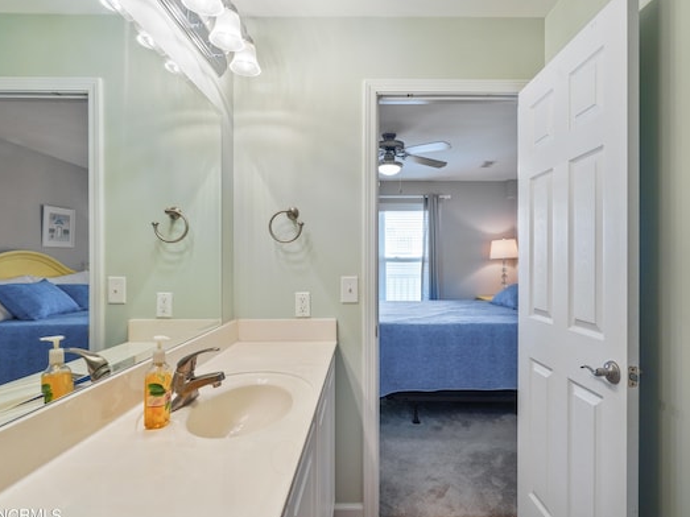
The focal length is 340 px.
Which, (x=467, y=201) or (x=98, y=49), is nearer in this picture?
(x=98, y=49)

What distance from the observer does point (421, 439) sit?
7.69 ft

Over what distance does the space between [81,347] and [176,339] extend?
399 mm

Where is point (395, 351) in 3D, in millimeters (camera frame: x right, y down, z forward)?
(386, 705, 2583)

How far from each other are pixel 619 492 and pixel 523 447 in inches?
22.4

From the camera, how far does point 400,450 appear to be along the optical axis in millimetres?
2225

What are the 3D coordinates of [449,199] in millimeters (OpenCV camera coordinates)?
(1616, -901, 5201)

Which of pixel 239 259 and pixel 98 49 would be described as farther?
pixel 239 259

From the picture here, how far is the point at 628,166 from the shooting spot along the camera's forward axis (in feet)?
3.01

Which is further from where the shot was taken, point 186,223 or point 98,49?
point 186,223

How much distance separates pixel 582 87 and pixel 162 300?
1.62 meters

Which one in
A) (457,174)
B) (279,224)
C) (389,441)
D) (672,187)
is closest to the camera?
(672,187)

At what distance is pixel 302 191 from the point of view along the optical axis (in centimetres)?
164

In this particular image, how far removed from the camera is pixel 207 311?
58.0 inches

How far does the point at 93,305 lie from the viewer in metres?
0.93

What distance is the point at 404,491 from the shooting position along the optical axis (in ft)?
6.04

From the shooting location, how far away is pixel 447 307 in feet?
11.6

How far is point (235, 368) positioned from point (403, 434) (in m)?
1.64

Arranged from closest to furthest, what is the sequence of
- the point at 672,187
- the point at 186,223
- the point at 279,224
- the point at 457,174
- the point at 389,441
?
the point at 672,187
the point at 186,223
the point at 279,224
the point at 389,441
the point at 457,174

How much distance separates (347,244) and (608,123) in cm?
106

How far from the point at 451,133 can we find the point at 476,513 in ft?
9.64

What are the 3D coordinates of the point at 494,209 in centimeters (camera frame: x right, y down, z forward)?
(231, -76, 516)

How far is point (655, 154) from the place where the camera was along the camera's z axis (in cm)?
98
